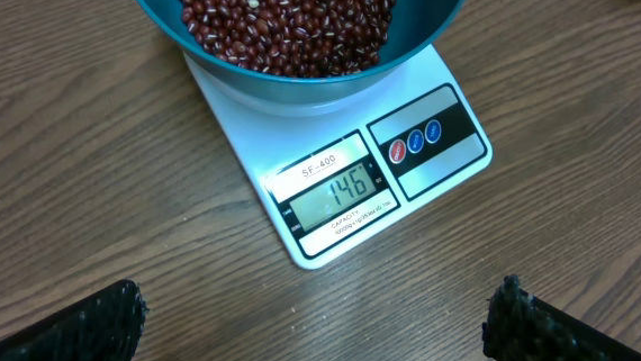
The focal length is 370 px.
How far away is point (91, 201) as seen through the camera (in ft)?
0.739

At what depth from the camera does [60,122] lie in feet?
0.767

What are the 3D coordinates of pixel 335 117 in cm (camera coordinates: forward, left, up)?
(22.8, -1.0, 3.9)

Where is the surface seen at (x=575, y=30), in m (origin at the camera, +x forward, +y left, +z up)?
(0.291, -0.208, 0.122)

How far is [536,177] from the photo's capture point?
26.0 cm

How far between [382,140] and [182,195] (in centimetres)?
13.2

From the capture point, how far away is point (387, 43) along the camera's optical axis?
8.70 inches

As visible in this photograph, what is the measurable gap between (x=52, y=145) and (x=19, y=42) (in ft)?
0.259

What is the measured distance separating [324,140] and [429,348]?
0.145m

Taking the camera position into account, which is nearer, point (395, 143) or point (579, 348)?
point (579, 348)

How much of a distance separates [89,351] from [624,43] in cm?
39.8

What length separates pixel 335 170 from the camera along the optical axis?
0.225m

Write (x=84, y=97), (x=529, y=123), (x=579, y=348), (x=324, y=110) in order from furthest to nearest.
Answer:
(x=529, y=123) → (x=84, y=97) → (x=324, y=110) → (x=579, y=348)

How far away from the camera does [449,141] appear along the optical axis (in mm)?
240

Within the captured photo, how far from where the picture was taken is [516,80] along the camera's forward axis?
10.85 inches

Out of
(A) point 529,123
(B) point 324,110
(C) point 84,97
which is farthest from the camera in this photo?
(A) point 529,123

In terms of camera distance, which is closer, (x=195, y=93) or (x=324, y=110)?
(x=324, y=110)

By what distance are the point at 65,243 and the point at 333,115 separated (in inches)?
7.06

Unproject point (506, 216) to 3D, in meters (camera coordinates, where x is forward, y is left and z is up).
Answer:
(0.252, -0.129, -0.025)

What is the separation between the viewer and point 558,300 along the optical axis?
24.3cm

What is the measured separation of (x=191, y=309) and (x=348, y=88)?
158mm

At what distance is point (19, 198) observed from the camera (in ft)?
0.726
